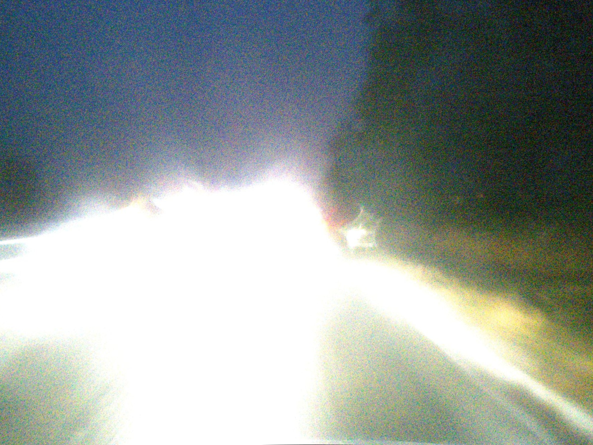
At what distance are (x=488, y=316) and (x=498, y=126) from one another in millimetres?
15250

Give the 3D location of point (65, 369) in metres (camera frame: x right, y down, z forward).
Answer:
(-2.27, 1.38, 5.93)

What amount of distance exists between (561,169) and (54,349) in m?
14.1

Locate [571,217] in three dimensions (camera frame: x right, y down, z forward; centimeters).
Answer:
(746, -14, 1609)

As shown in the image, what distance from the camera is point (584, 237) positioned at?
15.0 meters

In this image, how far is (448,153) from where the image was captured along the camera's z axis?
3626 cm

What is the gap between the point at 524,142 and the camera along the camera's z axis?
20.9 metres

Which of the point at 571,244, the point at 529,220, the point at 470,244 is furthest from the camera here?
the point at 470,244

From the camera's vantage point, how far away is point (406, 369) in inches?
238

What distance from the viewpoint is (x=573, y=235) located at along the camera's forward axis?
50.8 feet

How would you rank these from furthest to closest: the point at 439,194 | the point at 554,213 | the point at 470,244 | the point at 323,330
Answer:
the point at 439,194
the point at 470,244
the point at 554,213
the point at 323,330

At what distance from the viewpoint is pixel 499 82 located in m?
20.7

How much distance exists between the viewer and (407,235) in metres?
36.5

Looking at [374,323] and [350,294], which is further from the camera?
[350,294]

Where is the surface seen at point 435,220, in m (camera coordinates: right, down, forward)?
(7.10, -0.10, 30.40)

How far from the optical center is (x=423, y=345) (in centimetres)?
691

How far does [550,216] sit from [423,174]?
19.9 metres

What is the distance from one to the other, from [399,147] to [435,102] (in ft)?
11.9

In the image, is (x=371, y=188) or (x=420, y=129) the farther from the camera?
(x=371, y=188)

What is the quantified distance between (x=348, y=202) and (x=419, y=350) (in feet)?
203

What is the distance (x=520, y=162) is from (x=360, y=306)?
504 inches

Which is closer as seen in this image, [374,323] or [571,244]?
[374,323]

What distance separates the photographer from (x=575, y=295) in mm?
10864
